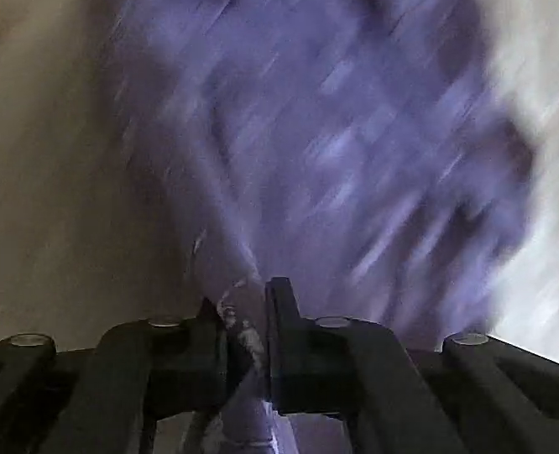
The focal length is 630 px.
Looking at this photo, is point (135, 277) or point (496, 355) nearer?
point (496, 355)

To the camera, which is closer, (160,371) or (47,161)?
(160,371)

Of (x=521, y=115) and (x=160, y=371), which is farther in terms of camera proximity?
(x=521, y=115)

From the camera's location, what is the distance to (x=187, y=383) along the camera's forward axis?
3.68 inches

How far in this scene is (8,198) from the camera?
20.8 centimetres

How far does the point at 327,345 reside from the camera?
0.103 metres

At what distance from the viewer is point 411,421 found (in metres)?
0.074

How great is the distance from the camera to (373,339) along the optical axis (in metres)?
0.099

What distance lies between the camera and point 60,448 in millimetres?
68

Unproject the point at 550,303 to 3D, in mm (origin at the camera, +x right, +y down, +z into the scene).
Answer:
(287, 87, 616)

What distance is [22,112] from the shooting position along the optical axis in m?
0.217

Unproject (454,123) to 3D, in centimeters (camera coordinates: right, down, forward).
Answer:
(13.0, -7.4, 44.1)

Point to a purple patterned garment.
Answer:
(300, 35)

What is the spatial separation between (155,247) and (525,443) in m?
0.201

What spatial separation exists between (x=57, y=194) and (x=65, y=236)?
1.6 cm

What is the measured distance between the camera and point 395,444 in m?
0.070

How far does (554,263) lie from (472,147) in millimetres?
259

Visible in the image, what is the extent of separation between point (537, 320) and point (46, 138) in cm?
52.0
